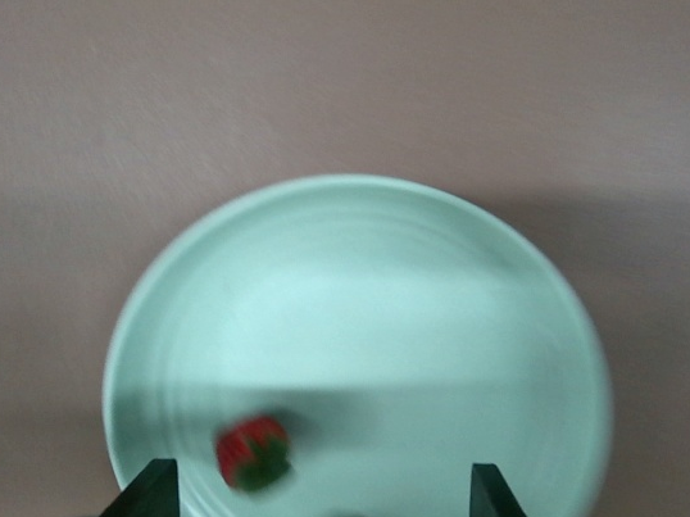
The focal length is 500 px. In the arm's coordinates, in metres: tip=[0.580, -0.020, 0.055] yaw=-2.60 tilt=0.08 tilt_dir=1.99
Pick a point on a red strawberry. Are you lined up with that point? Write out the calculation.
Red strawberry: at (252, 450)
Where the gripper would land: (334, 421)
Gap right in the image ~ -0.033 m
Gap up in the image ~ -0.007 m
Image right, in the arm's axes = (cos(yaw), sin(yaw)) = (cos(-2.60), sin(-2.60)) = (-0.857, -0.516)
Image up, in the arm's axes = (-sin(yaw), cos(yaw)) = (0.516, -0.857)
Move = gap right * image right + gap up * image up = -0.033 * (-0.857, -0.516) + (-0.007) * (0.516, -0.857) = (0.025, 0.023) m
Goal = tip + move = (0.580, -0.020) + (0.025, 0.023) = (0.605, 0.003) m
Distance to move = sqrt(0.025**2 + 0.023**2) = 0.034 m
Lined up (within 0.02 m)? 0.034 >= 0.02, so no
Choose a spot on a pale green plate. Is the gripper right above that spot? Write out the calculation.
Pale green plate: at (371, 309)
Where the gripper would land: (334, 421)
Gap right in the image ~ 0.017 m
Gap up in the image ~ 0.050 m
Image right, in the arm's axes = (cos(yaw), sin(yaw)) = (cos(-2.60), sin(-2.60)) = (-0.857, -0.516)
Image up, in the arm's axes = (-sin(yaw), cos(yaw)) = (0.516, -0.857)
Move = gap right * image right + gap up * image up = 0.017 * (-0.857, -0.516) + 0.050 * (0.516, -0.857) = (0.011, -0.052) m
Goal = tip + move = (0.580, -0.020) + (0.011, -0.052) = (0.591, -0.072) m
Distance to move = sqrt(0.011**2 + (-0.052)**2) = 0.053 m
Lined up (within 0.02 m)? 0.053 >= 0.02, so no
